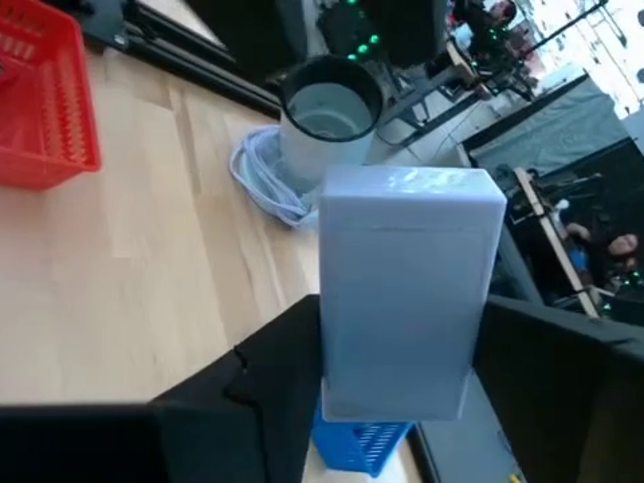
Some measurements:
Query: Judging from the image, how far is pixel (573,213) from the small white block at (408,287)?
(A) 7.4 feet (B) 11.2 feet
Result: (B) 11.2 feet
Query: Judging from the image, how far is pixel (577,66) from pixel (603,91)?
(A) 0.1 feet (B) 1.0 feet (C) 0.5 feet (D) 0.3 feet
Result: (B) 1.0 feet
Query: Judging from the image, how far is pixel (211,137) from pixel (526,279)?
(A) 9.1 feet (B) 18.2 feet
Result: (A) 9.1 feet
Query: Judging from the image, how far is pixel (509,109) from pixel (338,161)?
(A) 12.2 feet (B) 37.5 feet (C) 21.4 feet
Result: (A) 12.2 feet
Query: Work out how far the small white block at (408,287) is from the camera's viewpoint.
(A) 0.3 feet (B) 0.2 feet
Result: (A) 0.3 feet
